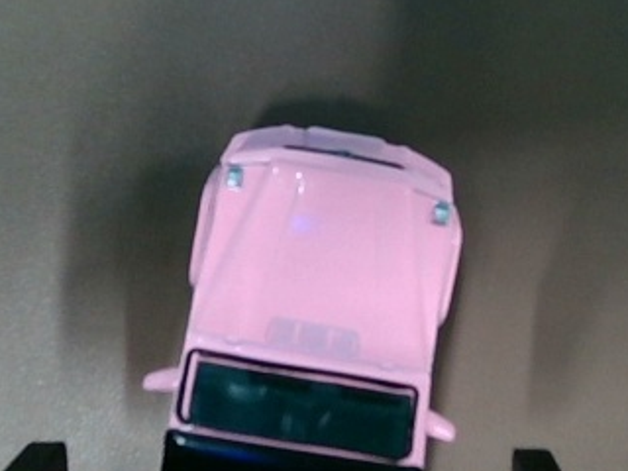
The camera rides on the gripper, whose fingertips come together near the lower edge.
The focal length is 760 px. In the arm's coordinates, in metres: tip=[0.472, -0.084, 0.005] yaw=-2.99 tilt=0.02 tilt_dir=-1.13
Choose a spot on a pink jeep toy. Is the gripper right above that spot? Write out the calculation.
Pink jeep toy: pixel (305, 424)
Spot straight below the gripper: (296, 464)
Offset right in the image ≈ 0.004 m
Offset up in the image ≈ 0.021 m
Image right, in the arm's axes = (cos(yaw), sin(yaw)) = (cos(-2.99), sin(-2.99)) = (-0.989, -0.151)
Image up, in the arm's axes = (-sin(yaw), cos(yaw)) = (0.151, -0.989)
Move = offset right × image right + offset up × image up = 0.004 × (-0.989, -0.151) + 0.021 × (0.151, -0.989) = (-0.001, -0.021) m
New position = tip + move = (0.472, -0.084) + (-0.001, -0.021) = (0.471, -0.105) m
Length of the move = √((-0.001)² + (-0.021)²) = 0.021 m
Lined up (within 0.02 m)? 0.021 ≥ 0.02, so no
